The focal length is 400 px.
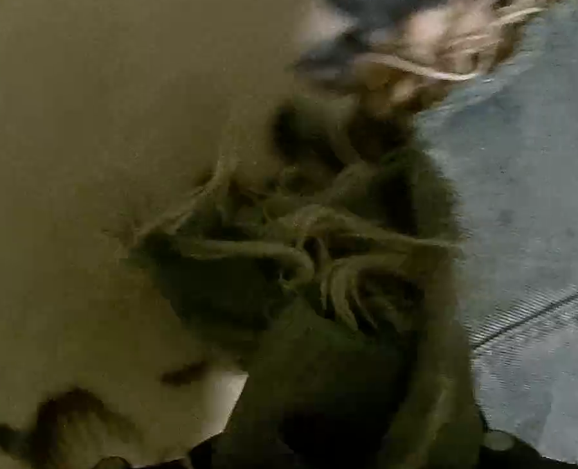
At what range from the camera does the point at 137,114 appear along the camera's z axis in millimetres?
105

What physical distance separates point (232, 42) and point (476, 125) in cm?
9.2

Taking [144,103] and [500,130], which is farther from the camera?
[500,130]

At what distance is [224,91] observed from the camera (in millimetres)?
111

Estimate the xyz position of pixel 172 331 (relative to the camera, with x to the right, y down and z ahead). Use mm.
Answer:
(-40, 31, 126)

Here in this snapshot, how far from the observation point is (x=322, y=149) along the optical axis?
0.406ft

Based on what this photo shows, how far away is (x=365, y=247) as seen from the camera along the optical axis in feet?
0.322

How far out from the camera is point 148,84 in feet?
0.340

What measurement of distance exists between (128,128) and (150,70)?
1.8cm

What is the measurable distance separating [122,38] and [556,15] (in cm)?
18.2

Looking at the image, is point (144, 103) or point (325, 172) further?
point (325, 172)

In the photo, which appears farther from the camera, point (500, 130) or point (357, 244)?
point (500, 130)

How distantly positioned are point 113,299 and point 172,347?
0.026 metres

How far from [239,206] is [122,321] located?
0.054 meters

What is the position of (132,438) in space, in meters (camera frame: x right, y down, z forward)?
(-0.063, 0.075, 0.128)

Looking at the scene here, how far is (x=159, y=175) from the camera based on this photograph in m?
0.112

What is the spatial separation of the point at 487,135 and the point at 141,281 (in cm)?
13.3

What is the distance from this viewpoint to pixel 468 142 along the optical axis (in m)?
0.132

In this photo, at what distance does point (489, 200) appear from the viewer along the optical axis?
137mm

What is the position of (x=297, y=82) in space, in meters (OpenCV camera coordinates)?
(0.001, -0.047, 0.116)

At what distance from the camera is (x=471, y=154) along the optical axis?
13.3cm
